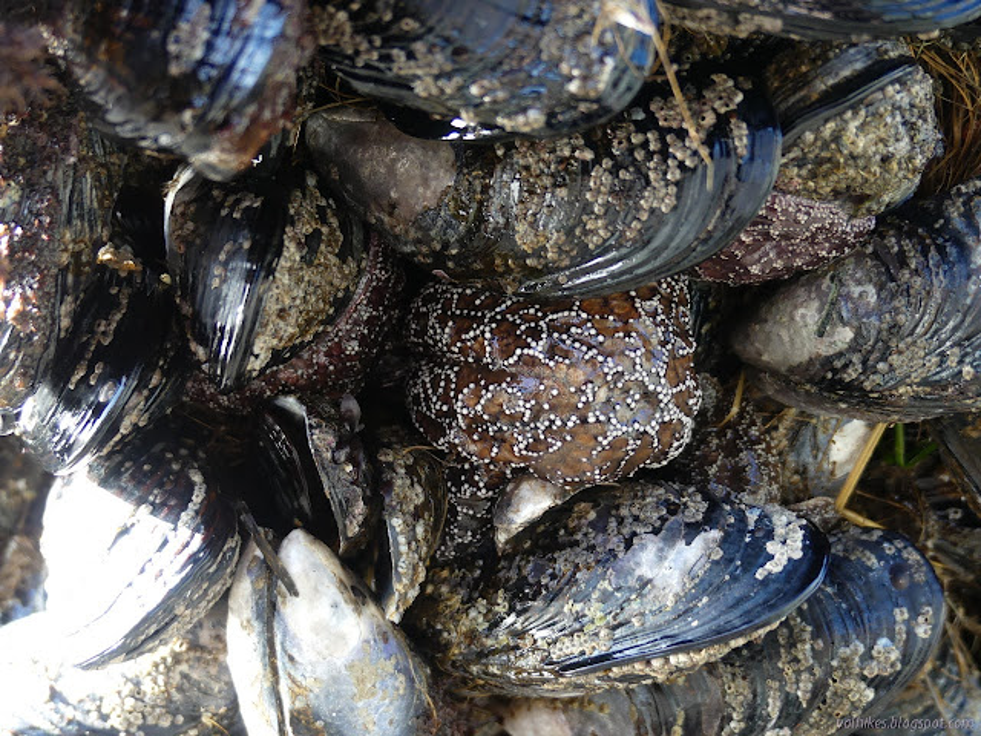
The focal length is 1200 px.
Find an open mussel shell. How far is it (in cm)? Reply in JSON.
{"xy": [569, 189], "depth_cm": 26.5}
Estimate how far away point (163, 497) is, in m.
0.29
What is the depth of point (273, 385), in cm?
30.1
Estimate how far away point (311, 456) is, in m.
0.29
